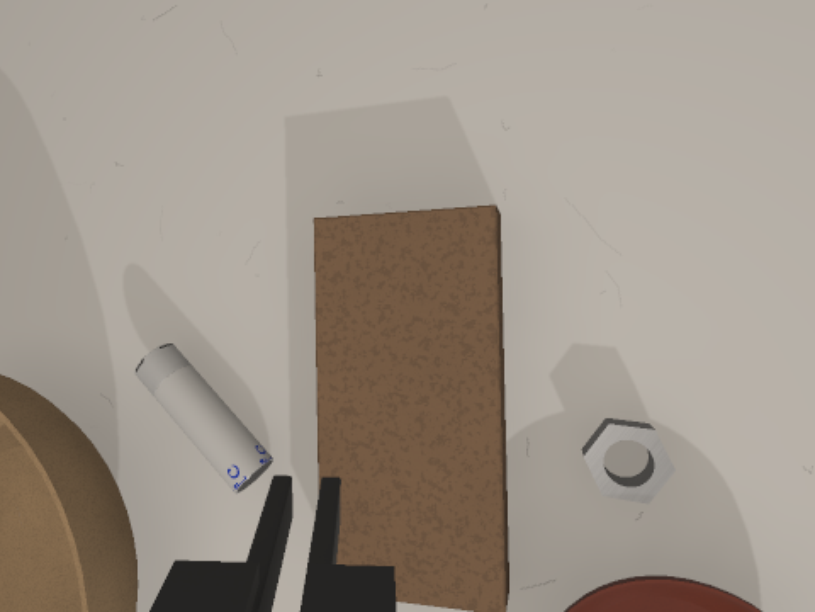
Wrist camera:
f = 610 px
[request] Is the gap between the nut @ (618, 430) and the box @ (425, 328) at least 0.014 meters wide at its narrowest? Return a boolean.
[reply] True
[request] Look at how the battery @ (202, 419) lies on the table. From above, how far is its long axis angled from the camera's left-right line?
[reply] 44°
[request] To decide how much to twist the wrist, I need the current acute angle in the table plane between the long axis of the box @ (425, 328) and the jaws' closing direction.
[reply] 88°
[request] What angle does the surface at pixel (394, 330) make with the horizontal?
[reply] 0°
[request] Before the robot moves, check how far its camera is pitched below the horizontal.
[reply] 77°
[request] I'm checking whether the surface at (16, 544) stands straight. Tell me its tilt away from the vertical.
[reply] 90°
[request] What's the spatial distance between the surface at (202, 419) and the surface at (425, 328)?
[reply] 0.103 meters
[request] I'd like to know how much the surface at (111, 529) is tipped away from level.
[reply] 76°
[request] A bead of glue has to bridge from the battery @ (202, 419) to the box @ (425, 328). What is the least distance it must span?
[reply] 0.026 meters
